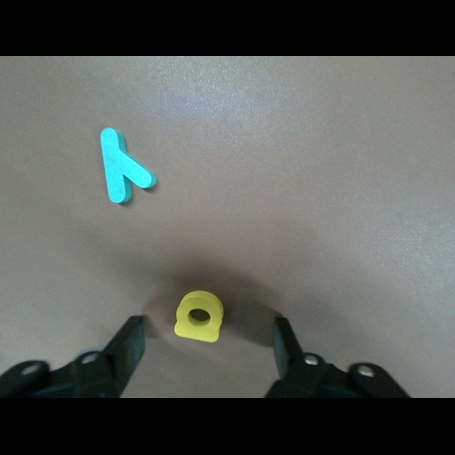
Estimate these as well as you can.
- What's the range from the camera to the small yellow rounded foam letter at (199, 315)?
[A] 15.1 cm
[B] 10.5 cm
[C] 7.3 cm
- [A] 15.1 cm
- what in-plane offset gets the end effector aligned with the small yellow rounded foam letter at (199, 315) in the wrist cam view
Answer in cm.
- left by 0.6 cm, then up by 1.3 cm
